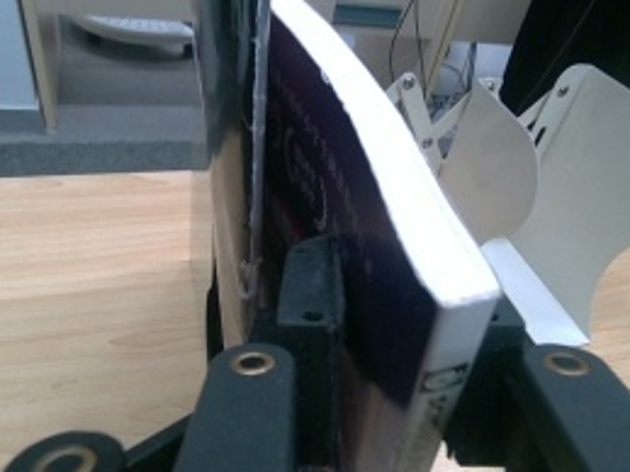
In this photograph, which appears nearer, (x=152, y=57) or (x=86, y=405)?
(x=86, y=405)

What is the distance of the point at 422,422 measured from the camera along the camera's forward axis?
73 mm

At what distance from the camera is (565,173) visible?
430 millimetres

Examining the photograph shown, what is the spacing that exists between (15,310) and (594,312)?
0.449m

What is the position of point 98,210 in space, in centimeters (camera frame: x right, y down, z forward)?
(-17.5, -2.1, 42.8)

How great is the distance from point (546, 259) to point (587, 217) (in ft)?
0.186

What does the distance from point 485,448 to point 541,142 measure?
0.416m

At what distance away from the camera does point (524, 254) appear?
0.479 meters

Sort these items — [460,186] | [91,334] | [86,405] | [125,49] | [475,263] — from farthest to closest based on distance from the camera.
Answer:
[125,49] → [460,186] → [91,334] → [86,405] → [475,263]

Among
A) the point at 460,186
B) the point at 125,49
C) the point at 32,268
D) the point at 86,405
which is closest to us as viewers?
the point at 86,405

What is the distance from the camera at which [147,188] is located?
1.501ft

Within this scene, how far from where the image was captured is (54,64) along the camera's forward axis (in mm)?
1650

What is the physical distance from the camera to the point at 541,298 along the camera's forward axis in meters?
0.444

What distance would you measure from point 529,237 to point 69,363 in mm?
383

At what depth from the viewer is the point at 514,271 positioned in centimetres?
46.5

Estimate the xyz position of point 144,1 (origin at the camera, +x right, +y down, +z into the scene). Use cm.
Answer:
(-44.0, -60.7, 137.6)

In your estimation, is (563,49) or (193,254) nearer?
(193,254)

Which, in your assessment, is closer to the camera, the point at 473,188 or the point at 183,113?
the point at 473,188

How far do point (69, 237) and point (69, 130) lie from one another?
1317 millimetres

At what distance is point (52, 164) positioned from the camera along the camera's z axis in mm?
1436

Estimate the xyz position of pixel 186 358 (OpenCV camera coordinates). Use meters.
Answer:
(-0.083, 0.080, 0.340)

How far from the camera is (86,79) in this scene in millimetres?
1787

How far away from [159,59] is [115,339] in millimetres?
1847
